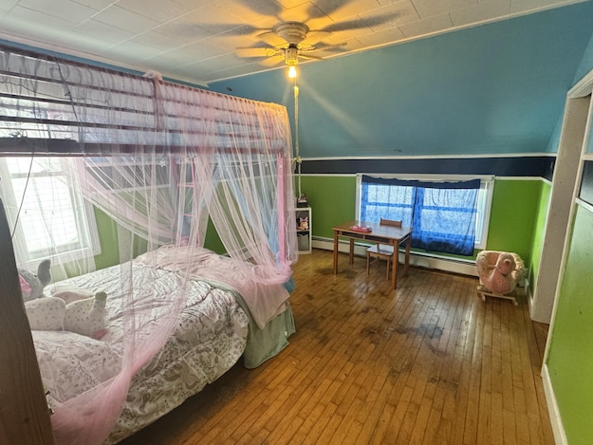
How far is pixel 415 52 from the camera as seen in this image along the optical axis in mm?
2709

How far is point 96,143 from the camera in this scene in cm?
137

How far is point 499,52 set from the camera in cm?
251

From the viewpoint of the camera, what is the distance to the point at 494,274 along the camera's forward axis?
3429 millimetres

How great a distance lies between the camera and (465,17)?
215 cm

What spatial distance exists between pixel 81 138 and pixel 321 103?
3001mm

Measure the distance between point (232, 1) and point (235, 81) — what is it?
74.2 inches

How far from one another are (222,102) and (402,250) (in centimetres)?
361

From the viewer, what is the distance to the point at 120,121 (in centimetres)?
143

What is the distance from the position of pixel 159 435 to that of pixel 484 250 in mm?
4165

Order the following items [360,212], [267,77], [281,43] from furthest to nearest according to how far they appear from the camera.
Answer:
1. [360,212]
2. [267,77]
3. [281,43]

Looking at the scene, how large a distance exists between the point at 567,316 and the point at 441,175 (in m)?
2.62

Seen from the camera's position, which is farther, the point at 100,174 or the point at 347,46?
the point at 347,46

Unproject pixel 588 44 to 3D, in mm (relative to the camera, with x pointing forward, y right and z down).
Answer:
(2231, 2224, -1357)

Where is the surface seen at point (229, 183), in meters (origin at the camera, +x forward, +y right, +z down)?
(2.16, -0.50, -0.29)

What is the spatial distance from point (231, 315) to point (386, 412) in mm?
1295

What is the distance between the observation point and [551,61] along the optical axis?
247 centimetres

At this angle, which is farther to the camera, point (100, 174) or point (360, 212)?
point (360, 212)

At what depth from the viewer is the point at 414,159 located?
4.32 m

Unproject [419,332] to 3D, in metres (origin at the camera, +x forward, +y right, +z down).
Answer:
(2.90, 1.23, 1.10)

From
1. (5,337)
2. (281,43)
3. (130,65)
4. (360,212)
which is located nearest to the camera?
(5,337)

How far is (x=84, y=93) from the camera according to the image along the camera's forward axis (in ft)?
4.30
